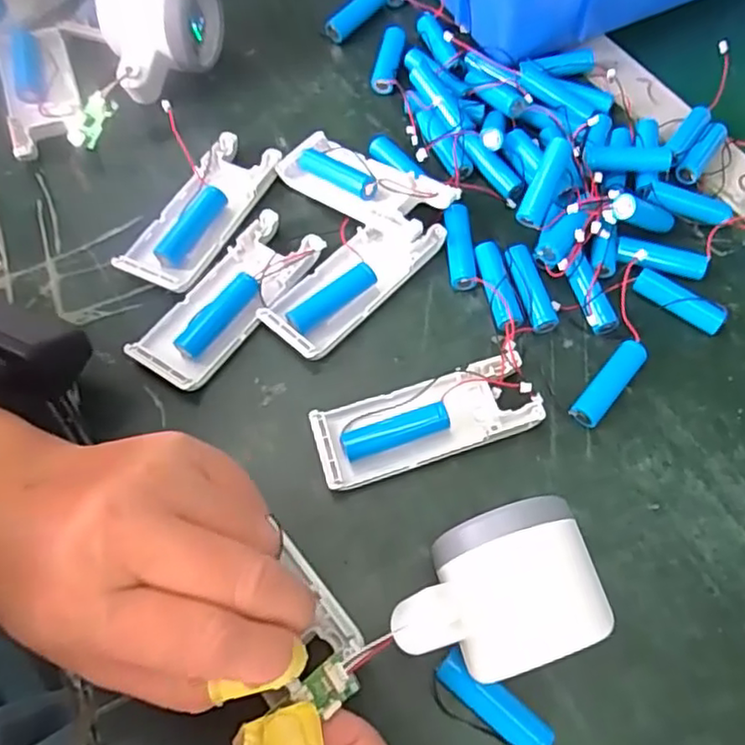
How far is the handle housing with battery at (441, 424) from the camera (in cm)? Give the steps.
Edges: (319, 461), (540, 394)
Real span: about 11.1 cm
Span in pixels = sqrt((540 - 319)^2 + (461 - 394)^2) = 231 px
Focal length: about 650 px
Depth = focal length * real span / span in pixels = 650 * 11.1 / 231 = 31.2 cm
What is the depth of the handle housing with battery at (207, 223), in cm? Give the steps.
Edges: (271, 148), (152, 285)
Real span: about 10.0 cm
Span in pixels = sqrt((271 - 152)^2 + (285 - 148)^2) = 181 px
Depth = focal length * real span / span in pixels = 650 * 10.0 / 181 = 35.9 cm
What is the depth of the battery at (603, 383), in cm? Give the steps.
Edges: (640, 343), (578, 422)
Real span: about 5.1 cm
Span in pixels = sqrt((640 - 578)^2 + (422 - 343)^2) = 100 px
Depth = focal length * real span / span in pixels = 650 * 5.1 / 100 = 33.1 cm
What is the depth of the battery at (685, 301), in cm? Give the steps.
Edges: (635, 277), (723, 326)
Real span: about 5.5 cm
Span in pixels = sqrt((723 - 635)^2 + (326 - 277)^2) = 101 px
Depth = focal length * real span / span in pixels = 650 * 5.5 / 101 = 35.4 cm
